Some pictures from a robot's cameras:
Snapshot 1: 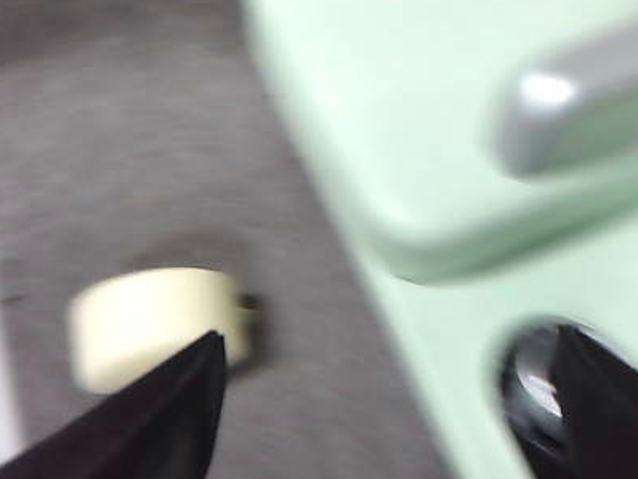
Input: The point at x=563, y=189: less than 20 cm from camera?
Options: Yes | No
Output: No
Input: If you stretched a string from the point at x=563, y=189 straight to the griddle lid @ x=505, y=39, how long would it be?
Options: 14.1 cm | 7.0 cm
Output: 7.0 cm
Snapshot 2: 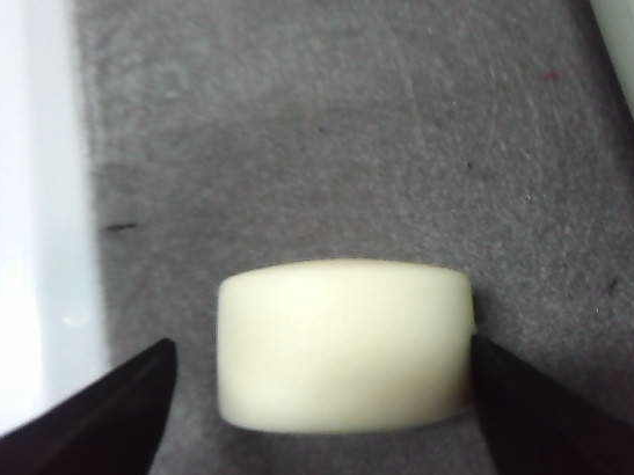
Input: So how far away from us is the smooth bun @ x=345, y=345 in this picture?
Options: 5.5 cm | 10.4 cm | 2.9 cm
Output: 10.4 cm
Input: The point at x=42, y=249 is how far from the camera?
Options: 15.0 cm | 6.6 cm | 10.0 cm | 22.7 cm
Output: 15.0 cm
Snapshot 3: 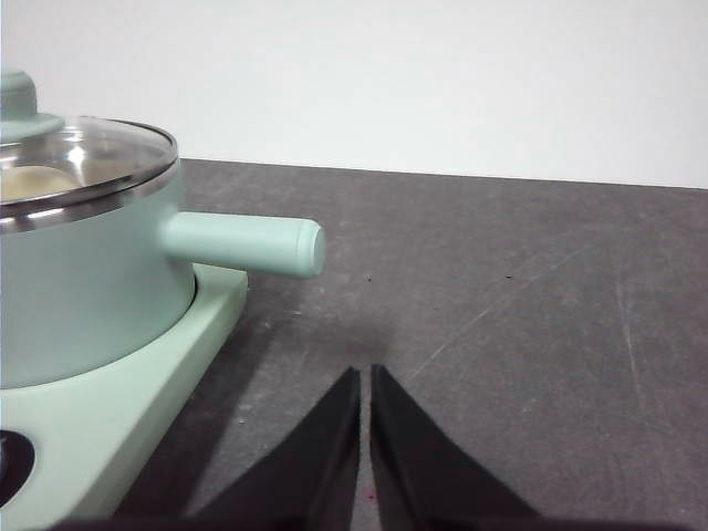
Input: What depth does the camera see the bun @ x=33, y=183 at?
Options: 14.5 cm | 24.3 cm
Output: 24.3 cm
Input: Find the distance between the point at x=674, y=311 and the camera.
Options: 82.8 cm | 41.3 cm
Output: 41.3 cm
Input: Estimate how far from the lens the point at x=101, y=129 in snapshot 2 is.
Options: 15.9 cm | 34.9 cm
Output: 15.9 cm
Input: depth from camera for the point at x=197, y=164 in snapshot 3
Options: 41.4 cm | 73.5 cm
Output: 73.5 cm
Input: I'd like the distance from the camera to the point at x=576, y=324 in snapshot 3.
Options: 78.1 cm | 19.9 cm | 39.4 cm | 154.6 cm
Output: 39.4 cm
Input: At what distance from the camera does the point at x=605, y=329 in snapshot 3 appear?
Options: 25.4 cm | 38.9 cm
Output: 38.9 cm
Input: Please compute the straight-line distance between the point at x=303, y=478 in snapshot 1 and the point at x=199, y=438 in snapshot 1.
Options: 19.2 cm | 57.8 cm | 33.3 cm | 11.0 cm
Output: 19.2 cm
